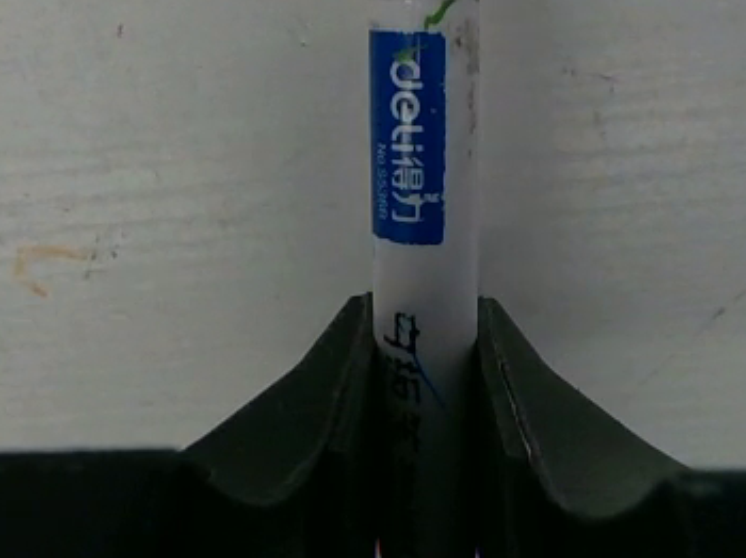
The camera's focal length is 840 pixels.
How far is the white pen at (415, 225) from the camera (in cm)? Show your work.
True span: about 1.4 cm
Opposite edges: (371, 225), (476, 225)
Span in the image = 476 - 371 = 105 px
Distance = focal length * true span / span in the image = 840 * 1.4 / 105 = 11.2 cm
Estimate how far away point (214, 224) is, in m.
0.152
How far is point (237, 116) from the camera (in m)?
0.145
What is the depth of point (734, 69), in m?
0.140
